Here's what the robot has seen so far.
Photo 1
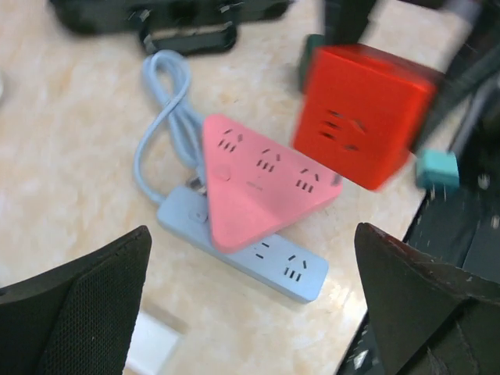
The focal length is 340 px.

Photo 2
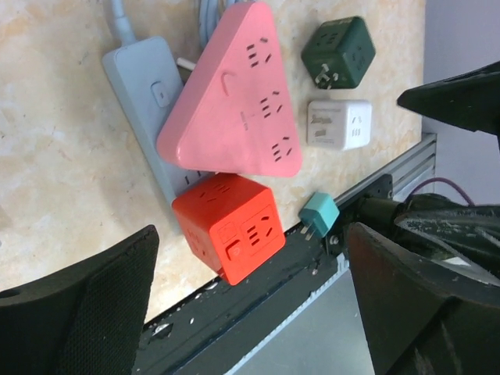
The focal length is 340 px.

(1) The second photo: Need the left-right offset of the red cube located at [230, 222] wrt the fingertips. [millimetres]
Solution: left by 17 mm
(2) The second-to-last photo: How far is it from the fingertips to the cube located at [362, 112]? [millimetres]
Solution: about 80 mm
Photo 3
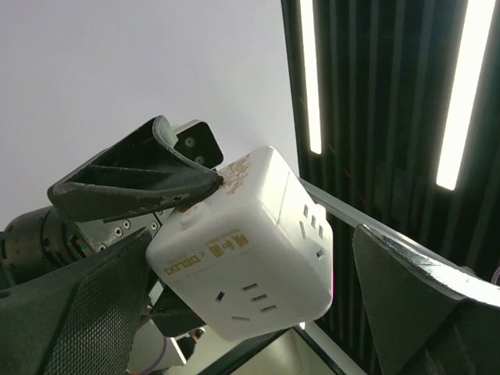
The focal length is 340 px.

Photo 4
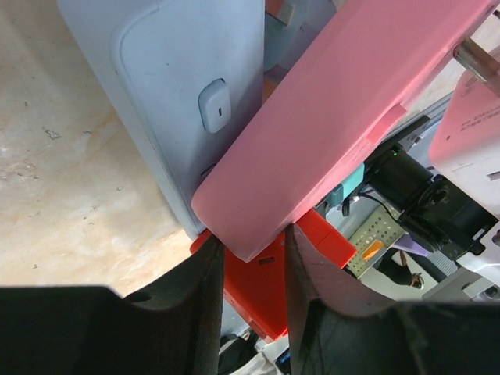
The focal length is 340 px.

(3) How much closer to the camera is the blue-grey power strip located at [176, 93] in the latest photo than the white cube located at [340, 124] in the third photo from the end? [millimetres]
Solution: 295 mm
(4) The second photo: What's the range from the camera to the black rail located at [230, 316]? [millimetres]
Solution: about 384 mm
